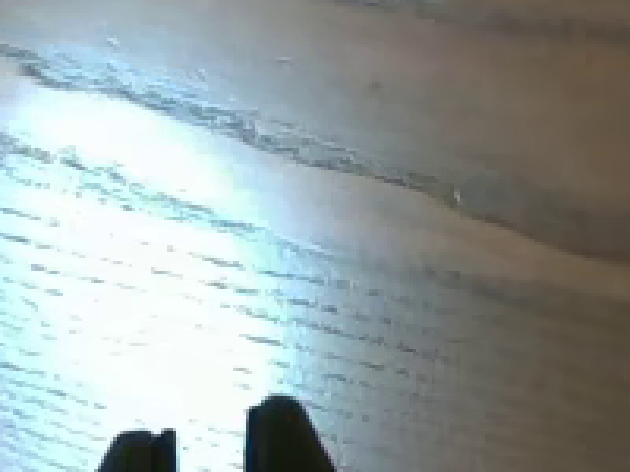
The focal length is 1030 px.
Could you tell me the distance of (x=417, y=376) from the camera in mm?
199

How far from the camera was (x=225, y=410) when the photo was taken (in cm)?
20.9

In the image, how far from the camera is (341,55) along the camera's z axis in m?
0.171

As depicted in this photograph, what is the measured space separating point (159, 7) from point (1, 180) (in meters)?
0.049

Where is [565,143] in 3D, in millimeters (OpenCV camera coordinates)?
(40, -16, 174)

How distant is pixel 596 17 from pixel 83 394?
0.124 metres

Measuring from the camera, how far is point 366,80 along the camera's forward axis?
0.567ft

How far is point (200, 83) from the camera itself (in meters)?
0.177

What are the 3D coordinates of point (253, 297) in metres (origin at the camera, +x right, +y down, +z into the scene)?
(-0.012, 0.011, 0.196)

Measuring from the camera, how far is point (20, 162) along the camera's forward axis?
7.45 inches

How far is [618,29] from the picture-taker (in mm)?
164

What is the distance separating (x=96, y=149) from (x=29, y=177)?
0.016 m

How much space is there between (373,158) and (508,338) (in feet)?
0.136

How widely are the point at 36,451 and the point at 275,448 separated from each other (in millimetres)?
150

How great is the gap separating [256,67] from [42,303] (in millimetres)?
69

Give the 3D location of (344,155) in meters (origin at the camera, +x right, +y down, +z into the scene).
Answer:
(0.005, -0.014, 0.180)

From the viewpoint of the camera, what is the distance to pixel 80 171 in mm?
188

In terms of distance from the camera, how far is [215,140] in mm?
182
